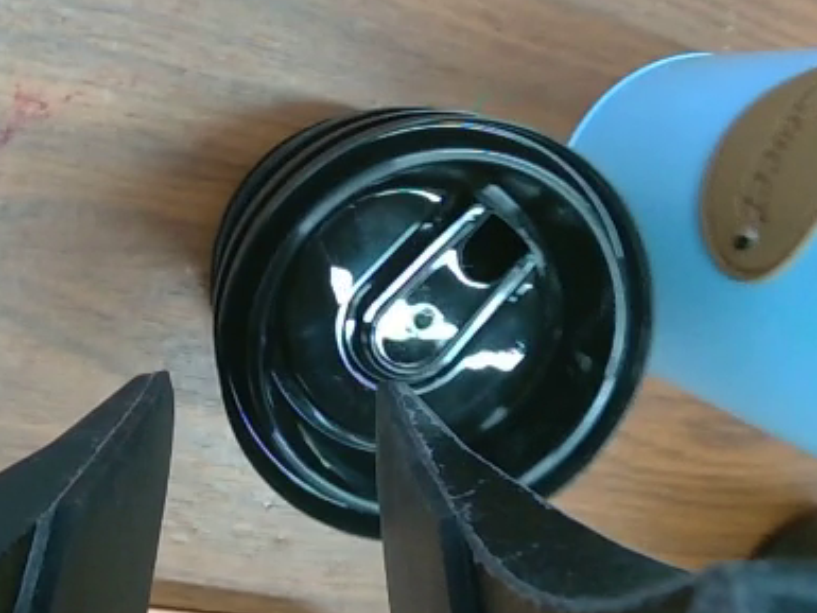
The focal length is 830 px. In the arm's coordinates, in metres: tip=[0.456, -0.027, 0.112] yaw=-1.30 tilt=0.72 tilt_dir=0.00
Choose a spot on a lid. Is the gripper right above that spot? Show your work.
Lid: at (438, 253)
Spot straight below the gripper: (257, 375)
Offset right in the picture ≈ 0.039 m
Offset up in the picture ≈ 0.024 m
Picture right, in the arm's axes = (cos(yaw), sin(yaw)) = (cos(-1.30), sin(-1.30)) = (0.267, -0.964)
Picture up, in the arm's axes = (-sin(yaw), cos(yaw)) = (0.964, 0.267)
Move = offset right × picture right + offset up × picture up = 0.039 × (0.267, -0.964) + 0.024 × (0.964, 0.267) = (0.034, -0.031) m
Target = tip + move = (0.456, -0.027) + (0.034, -0.031) = (0.490, -0.058) m
Distance to move = √(0.034² + (-0.031)²) = 0.046 m
Lined up (within 0.02 m)? 0.046 ≥ 0.02, so no
